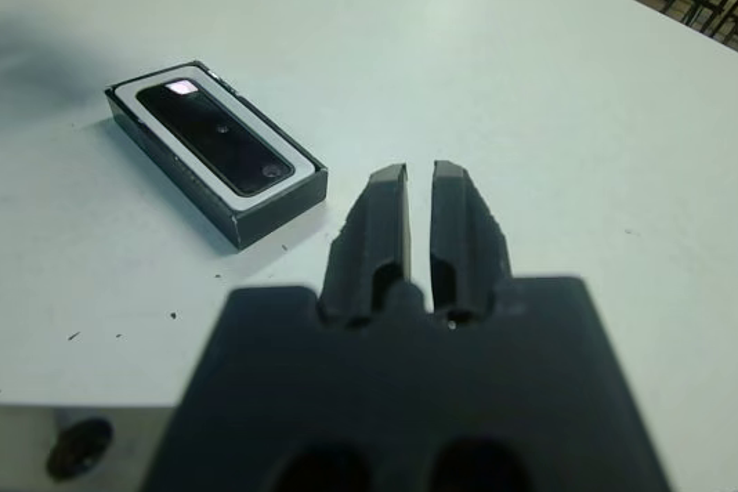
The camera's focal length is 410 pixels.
> how wide would u say the box at (245, 217) is
(in centimeters)
To grasp the box at (245, 217), the gripper must open about 5.1 cm.
